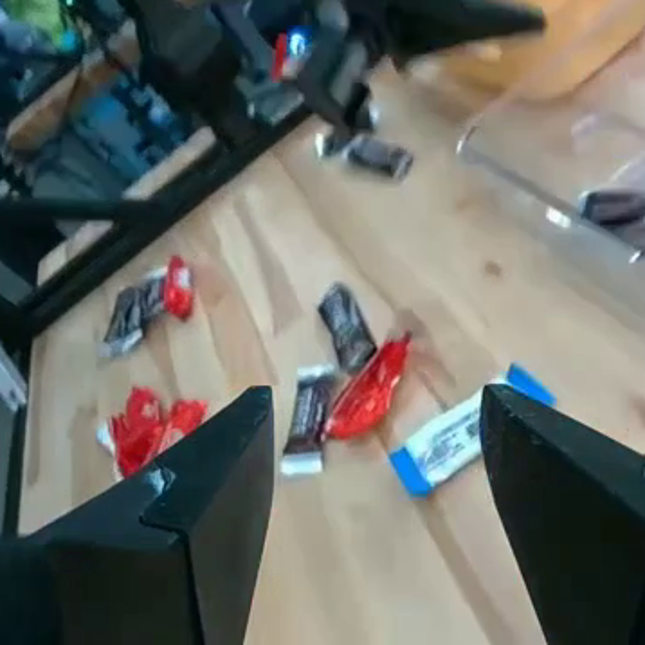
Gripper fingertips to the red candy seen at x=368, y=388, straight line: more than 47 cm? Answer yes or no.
No.
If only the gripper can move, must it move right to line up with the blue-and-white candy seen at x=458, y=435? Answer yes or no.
Yes.
